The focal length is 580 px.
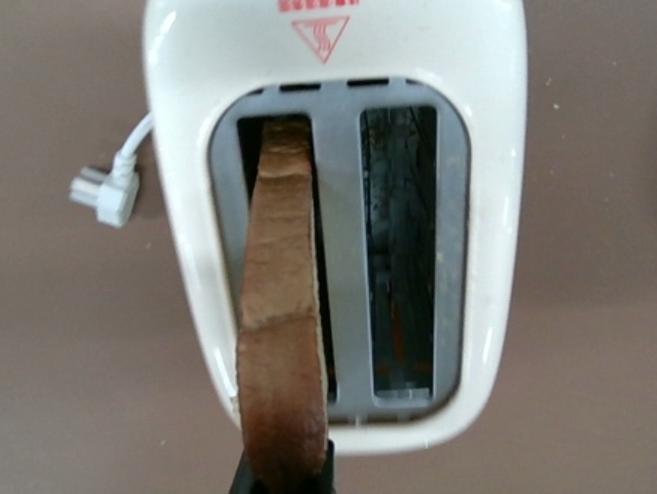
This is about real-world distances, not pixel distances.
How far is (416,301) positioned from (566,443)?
329 millimetres

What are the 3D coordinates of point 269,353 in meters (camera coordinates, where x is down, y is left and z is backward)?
(0.024, 0.014, -0.133)

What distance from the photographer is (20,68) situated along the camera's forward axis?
344 mm

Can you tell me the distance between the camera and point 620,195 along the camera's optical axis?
374 mm

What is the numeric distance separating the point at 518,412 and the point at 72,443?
0.379 metres

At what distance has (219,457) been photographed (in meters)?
0.503

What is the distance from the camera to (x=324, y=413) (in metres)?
0.135

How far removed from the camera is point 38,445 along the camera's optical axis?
50.2cm

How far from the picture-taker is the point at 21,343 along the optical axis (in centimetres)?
44.7

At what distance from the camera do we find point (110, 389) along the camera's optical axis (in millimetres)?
467

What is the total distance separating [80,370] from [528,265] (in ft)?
1.151

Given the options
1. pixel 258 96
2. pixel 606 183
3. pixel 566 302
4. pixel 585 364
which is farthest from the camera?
pixel 585 364

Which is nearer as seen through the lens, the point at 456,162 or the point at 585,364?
the point at 456,162

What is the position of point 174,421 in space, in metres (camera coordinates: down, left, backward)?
(0.146, 0.129, -0.483)

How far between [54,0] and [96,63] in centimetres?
3.9

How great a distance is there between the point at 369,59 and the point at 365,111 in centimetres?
2.0

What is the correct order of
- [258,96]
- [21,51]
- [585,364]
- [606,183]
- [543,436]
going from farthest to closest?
[543,436] → [585,364] → [606,183] → [21,51] → [258,96]

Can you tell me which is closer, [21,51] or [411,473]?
[21,51]

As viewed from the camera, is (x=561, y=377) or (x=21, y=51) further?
(x=561, y=377)

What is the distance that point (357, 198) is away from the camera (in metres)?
0.210

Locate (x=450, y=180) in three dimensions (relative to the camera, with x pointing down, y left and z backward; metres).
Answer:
(-0.023, -0.043, -0.203)

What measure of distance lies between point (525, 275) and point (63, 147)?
0.319 m

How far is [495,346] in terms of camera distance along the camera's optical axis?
0.240 m
